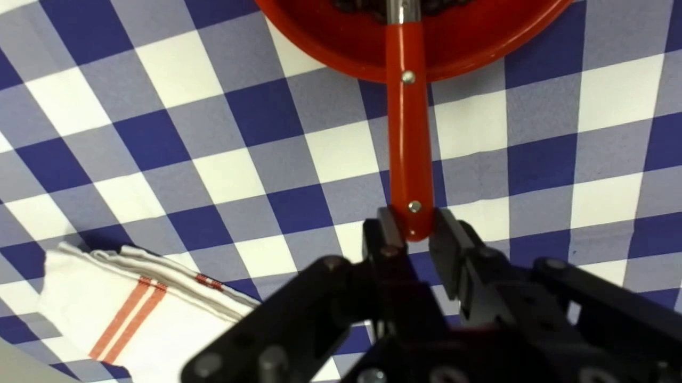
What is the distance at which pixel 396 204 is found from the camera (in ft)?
0.537

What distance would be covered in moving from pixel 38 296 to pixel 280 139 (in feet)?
1.006

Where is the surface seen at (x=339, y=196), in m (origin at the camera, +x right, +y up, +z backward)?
(-0.001, -0.004, -0.292)

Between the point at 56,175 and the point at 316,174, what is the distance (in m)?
0.200

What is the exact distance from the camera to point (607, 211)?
0.284 metres

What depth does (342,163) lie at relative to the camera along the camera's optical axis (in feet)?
0.907

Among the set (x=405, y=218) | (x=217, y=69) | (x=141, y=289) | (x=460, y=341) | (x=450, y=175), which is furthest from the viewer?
(x=141, y=289)

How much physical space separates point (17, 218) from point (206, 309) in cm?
17.3

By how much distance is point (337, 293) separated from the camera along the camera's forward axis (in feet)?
0.353

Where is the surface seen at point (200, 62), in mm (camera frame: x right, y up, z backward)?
(-88, 81, -245)

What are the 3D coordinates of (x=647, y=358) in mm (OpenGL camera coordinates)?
(77, -42, -98)

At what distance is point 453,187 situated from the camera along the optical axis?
0.922 ft

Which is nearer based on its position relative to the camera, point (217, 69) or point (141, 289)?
point (217, 69)

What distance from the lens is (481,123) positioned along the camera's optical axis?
25.4 cm

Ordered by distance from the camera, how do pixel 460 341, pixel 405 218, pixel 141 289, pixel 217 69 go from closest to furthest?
pixel 460 341 → pixel 405 218 → pixel 217 69 → pixel 141 289

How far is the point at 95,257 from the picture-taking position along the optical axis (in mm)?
312

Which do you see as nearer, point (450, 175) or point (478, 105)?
point (478, 105)

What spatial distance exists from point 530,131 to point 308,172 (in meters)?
0.152

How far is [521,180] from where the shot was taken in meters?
0.274

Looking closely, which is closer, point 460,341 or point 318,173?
point 460,341

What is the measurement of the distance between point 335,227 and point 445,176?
93 millimetres

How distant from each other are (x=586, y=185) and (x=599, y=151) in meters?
0.027

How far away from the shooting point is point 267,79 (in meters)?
0.248
